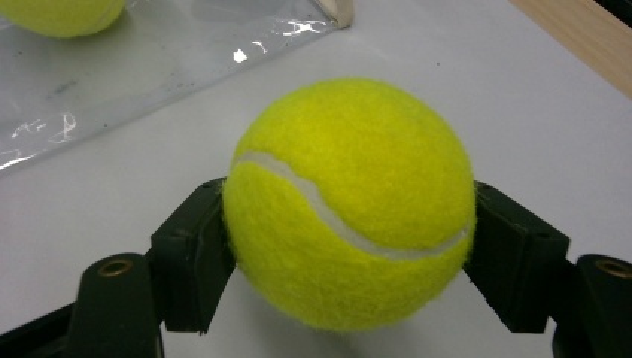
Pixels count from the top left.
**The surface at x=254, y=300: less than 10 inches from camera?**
yes

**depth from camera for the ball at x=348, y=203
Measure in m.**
Its depth is about 0.061 meters.

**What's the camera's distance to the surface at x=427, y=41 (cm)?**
It's about 20.1 centimeters away.

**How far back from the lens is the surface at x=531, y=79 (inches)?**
That's 7.6 inches.

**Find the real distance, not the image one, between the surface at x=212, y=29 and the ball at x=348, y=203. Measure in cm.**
Close to 17.5 centimeters.

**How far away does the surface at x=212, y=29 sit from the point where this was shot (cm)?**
Somewhere near 19.2 centimeters.

